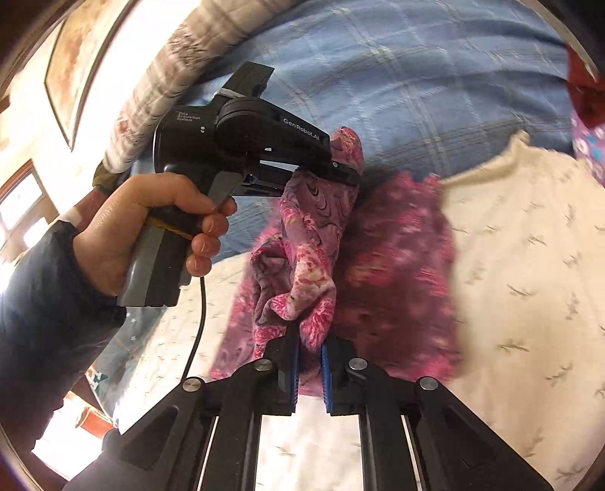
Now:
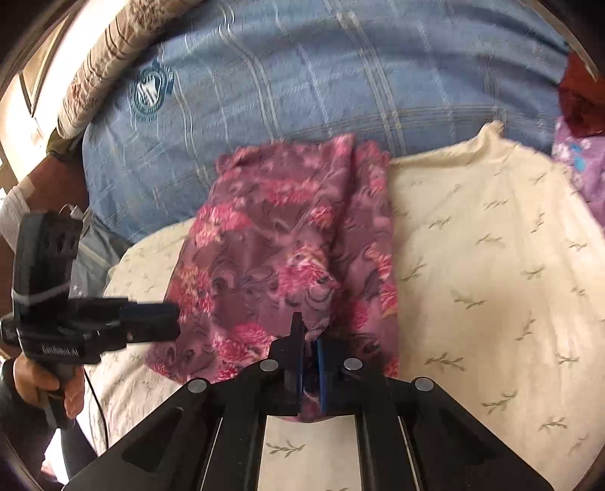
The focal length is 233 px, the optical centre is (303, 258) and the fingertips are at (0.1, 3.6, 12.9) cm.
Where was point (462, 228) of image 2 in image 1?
[508, 232]
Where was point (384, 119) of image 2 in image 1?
[429, 144]
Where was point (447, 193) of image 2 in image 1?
[491, 205]
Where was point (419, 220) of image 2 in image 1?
[472, 230]
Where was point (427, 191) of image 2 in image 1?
[475, 205]
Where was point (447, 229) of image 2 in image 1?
[496, 234]
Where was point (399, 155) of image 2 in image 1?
[445, 175]
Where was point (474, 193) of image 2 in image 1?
[514, 201]
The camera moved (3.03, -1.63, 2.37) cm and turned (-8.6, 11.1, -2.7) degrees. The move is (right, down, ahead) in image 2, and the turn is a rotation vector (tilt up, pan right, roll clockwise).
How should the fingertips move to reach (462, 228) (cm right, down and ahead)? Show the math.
Match in image 1: (508, 232)
Lens distortion: too large to triangulate
Depth ≈ 16.3 cm
Right of the camera ≈ 13.4 cm
Down from the camera ≈ -2.6 cm
From the fingertips = (right, down, depth) − fingertips = (13.4, -2.6, 16.3) − (0.1, 3.6, 12.9) = (13.3, -6.2, 3.4) cm
If I closed now, would that point be between the fingertips? no
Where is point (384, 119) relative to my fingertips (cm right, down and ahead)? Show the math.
Match in image 1: (429, 144)
Lens distortion: too large to triangulate
Depth ≈ 24.3 cm
Right of the camera ≈ 10.2 cm
Down from the camera ≈ -17.6 cm
From the fingertips = (right, down, depth) − fingertips = (10.2, -17.6, 24.3) − (0.1, 3.6, 12.9) = (10.1, -21.2, 11.4) cm
If I closed now, would that point be between the fingertips? no
